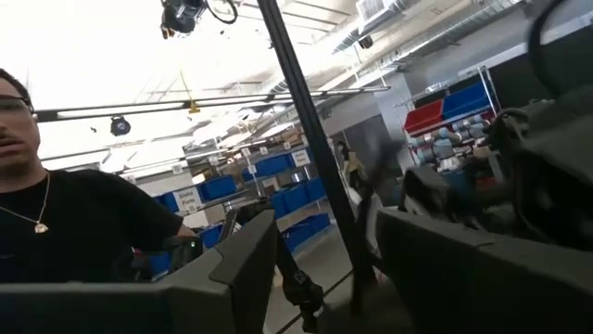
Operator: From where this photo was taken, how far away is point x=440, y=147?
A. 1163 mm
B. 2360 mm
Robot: B.
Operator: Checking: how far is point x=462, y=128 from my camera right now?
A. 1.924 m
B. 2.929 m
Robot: B.
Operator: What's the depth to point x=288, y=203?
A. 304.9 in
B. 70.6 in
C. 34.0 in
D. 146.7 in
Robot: D.
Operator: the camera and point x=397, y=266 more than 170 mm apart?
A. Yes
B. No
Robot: B.
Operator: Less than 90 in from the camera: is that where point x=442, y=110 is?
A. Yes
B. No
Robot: B.
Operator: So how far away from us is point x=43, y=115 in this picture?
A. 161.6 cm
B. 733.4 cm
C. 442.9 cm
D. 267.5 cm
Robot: D.
